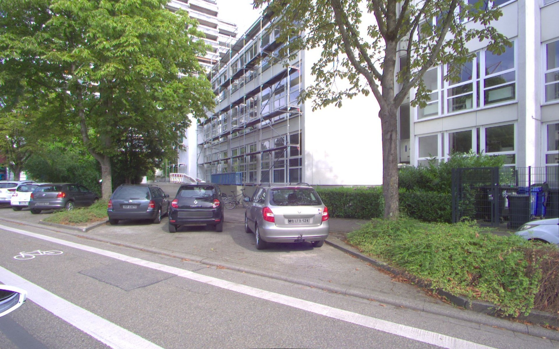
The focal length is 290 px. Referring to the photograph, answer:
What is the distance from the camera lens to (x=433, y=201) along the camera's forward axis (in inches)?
395

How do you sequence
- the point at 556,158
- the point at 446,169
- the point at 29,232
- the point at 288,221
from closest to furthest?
the point at 288,221 < the point at 29,232 < the point at 446,169 < the point at 556,158

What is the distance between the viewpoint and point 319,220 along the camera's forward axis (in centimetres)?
621

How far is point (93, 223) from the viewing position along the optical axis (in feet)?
33.3

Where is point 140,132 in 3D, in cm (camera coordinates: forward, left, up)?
(1927, 938, 309)

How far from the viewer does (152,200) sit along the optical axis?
10.2 m

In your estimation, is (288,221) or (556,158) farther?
(556,158)

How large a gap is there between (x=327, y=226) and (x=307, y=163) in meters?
9.30

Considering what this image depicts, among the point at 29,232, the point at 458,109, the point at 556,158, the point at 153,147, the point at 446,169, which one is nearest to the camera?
the point at 29,232

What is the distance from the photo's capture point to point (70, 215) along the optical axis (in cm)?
1050

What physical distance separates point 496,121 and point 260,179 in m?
13.7

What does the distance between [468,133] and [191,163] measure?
24629 millimetres

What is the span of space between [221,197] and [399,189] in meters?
5.90

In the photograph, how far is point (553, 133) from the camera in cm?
1433

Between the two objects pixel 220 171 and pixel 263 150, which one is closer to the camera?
pixel 263 150

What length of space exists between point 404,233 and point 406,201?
15.6ft

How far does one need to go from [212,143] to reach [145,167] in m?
6.11

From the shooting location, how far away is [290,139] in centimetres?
1681

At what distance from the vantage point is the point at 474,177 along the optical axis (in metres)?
9.35

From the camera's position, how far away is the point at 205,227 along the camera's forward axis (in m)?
10.1

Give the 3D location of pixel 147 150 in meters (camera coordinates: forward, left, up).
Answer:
(20.75, 9.62, 2.05)

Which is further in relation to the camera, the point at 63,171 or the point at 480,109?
the point at 63,171

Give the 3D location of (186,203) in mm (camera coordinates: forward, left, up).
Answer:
(8715, 2847, -694)
